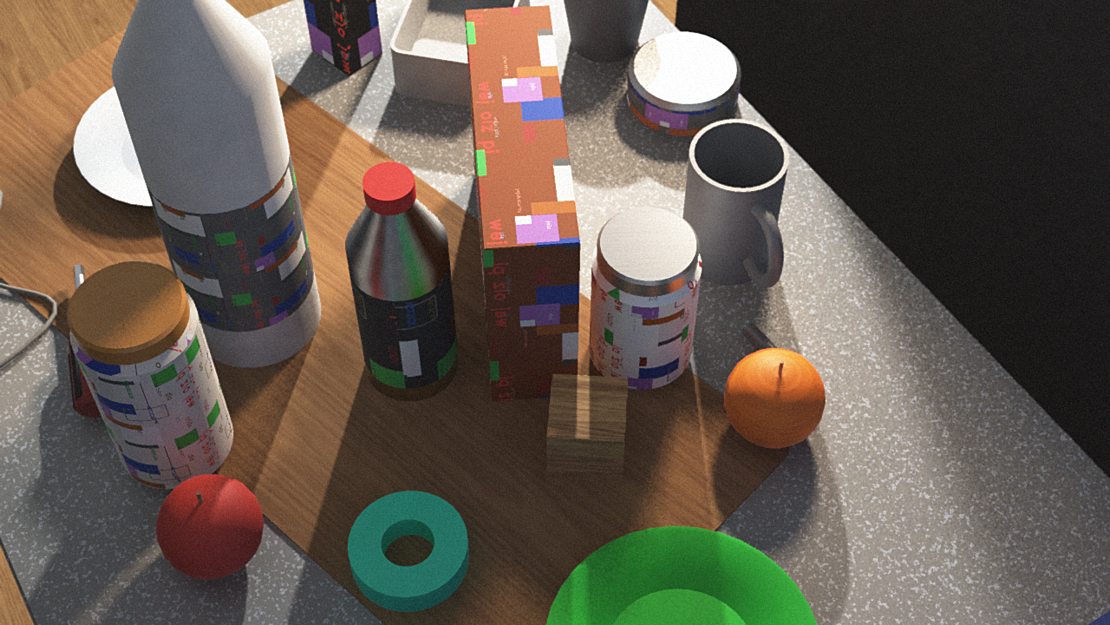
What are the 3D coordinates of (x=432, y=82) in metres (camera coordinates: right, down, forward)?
(-0.093, -0.175, 1.137)

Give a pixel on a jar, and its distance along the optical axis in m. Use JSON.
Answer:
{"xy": [644, 297], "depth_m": 0.908}

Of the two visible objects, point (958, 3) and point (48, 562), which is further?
point (958, 3)

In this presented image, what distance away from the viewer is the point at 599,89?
116.0 cm

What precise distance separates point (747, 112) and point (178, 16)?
496mm

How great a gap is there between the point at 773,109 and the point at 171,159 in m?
0.731

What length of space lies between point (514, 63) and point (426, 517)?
11.44 inches

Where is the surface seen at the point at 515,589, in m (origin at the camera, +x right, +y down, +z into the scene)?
(-0.024, 0.166, 0.897)

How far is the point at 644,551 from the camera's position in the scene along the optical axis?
2.941ft

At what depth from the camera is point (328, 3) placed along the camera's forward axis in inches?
44.11

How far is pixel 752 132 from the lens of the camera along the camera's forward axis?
39.64 inches

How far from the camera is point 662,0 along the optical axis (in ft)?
8.582

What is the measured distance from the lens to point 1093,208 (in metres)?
1.082

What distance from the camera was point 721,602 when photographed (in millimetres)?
887

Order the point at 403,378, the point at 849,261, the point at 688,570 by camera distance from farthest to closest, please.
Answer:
1. the point at 849,261
2. the point at 403,378
3. the point at 688,570

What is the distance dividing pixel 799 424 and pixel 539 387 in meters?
0.169

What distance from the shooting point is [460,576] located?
89.4 centimetres

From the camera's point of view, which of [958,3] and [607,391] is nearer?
[607,391]
